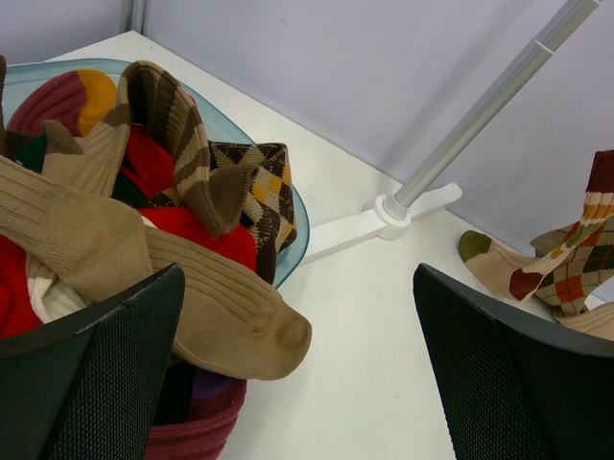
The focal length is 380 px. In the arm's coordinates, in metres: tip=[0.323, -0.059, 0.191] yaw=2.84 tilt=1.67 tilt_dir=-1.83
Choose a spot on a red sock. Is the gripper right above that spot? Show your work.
Red sock: pixel (17, 316)
Where the gripper would land: (243, 359)
Gap right in the image ≈ -0.099 m
Gap up in the image ≈ -0.008 m, ignoring height (the point only appears above the landing spot because of the viewpoint)
Image right, in the arm's axes = (cos(yaw), sin(yaw)) = (cos(2.84), sin(2.84)) = (-0.955, 0.297)
Image up, in the arm's axes = (-sin(yaw), cos(yaw)) = (-0.297, -0.955)
Move = gap right * image right + gap up * image up = -0.099 * (-0.955, 0.297) + (-0.008) * (-0.297, -0.955) = (0.097, -0.022) m
Target = tip + move = (0.323, -0.059) + (0.097, -0.022) = (0.420, -0.081) m
Length of the move = sqrt(0.097^2 + (-0.022)^2) = 0.099 m
Lined up (within 0.02 m)? 0.099 >= 0.02, so no
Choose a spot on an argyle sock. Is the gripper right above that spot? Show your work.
Argyle sock: pixel (512, 275)
Where the gripper would land: (243, 359)
Gap right in the image ≈ 0.318 m
Gap up in the image ≈ 0.183 m
Image right, in the arm's axes = (cos(yaw), sin(yaw)) = (cos(2.84), sin(2.84)) = (-0.955, 0.297)
Image up, in the arm's axes = (-sin(yaw), cos(yaw)) = (-0.297, -0.955)
Move = gap right * image right + gap up * image up = 0.318 * (-0.955, 0.297) + 0.183 * (-0.297, -0.955) = (-0.358, -0.080) m
Target = tip + move = (0.323, -0.059) + (-0.358, -0.080) = (-0.035, -0.139) m
Length of the move = sqrt((-0.358)^2 + (-0.080)^2) = 0.367 m
Lined up (within 0.02 m)? 0.367 >= 0.02, so no
